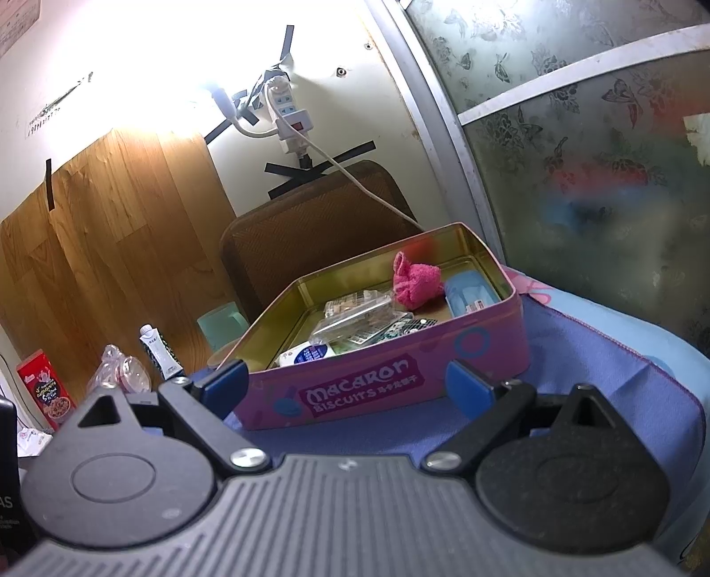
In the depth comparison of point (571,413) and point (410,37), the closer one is point (571,413).
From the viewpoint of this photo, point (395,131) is sixty-two centimetres away.
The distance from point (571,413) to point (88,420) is thirteen centimetres.
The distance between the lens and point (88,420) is six centimetres.
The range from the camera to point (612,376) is seventeen centimetres.
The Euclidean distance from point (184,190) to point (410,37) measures fifty-four centimetres.
